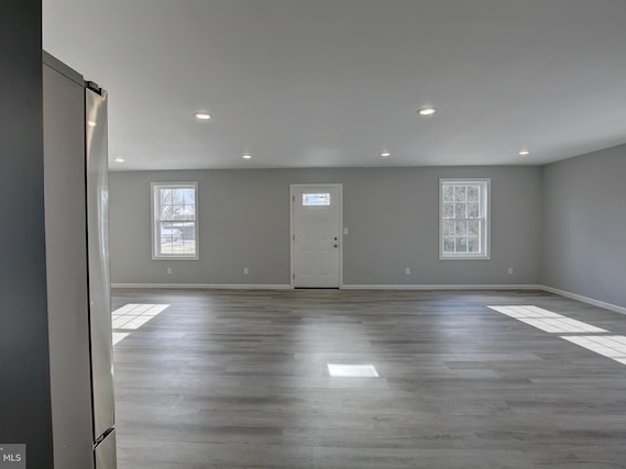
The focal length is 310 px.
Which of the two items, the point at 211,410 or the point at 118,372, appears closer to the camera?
the point at 211,410

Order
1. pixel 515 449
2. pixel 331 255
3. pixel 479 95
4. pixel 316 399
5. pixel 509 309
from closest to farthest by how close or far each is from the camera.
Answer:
1. pixel 515 449
2. pixel 316 399
3. pixel 479 95
4. pixel 509 309
5. pixel 331 255

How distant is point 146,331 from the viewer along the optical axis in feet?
12.1

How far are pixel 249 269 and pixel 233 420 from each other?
433cm

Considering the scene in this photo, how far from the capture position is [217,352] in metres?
3.08

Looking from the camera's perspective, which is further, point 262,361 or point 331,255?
point 331,255

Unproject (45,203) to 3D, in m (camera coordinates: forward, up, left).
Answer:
(0.71, 0.07, 0.63)

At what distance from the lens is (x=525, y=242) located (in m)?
6.23

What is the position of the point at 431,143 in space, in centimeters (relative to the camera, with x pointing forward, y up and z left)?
(438, 127, -165)

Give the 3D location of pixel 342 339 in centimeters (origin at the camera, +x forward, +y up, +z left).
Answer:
(345, -117, -32)

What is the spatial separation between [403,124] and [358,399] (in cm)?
280

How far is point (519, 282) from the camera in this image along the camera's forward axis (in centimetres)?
627

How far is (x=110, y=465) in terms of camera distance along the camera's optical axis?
0.97 m

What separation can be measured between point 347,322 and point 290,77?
3.00m

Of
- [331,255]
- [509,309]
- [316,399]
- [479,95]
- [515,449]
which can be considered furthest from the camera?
[331,255]

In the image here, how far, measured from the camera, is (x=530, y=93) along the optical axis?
2727 mm

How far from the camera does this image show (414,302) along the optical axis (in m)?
5.15

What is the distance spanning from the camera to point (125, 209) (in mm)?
6241

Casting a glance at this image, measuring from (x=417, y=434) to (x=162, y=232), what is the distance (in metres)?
5.95

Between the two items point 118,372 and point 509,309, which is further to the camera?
point 509,309

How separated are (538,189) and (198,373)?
6797 millimetres

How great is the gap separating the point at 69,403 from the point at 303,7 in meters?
1.88

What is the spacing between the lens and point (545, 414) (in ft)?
7.01
